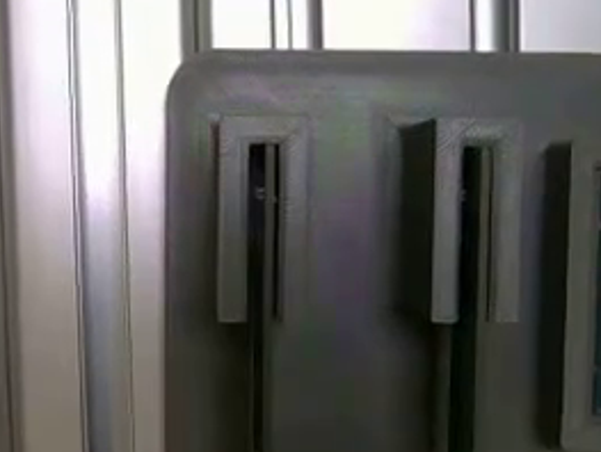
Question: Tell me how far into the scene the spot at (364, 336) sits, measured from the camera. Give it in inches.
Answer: 6.9 inches

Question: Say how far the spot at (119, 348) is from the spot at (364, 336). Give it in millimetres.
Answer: 48 millimetres

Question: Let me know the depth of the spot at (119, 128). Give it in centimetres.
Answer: 17.7 centimetres

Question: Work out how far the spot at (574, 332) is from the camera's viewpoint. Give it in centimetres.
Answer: 17.0 centimetres

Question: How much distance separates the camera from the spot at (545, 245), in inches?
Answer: 7.0 inches

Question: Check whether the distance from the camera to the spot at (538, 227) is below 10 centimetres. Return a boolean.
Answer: False

